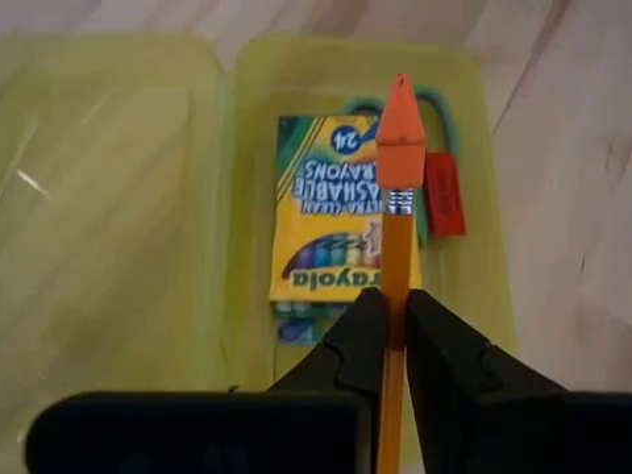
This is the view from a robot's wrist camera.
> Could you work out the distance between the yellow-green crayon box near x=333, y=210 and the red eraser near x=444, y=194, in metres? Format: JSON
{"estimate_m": 0.06}
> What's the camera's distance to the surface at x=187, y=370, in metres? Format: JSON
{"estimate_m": 0.21}
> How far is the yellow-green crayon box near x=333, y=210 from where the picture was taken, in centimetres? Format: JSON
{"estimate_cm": 21}
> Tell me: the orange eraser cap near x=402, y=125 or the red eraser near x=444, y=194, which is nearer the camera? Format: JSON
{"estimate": "orange eraser cap"}
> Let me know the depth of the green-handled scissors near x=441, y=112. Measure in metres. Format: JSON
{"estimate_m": 0.26}
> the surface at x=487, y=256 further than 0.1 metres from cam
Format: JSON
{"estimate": true}
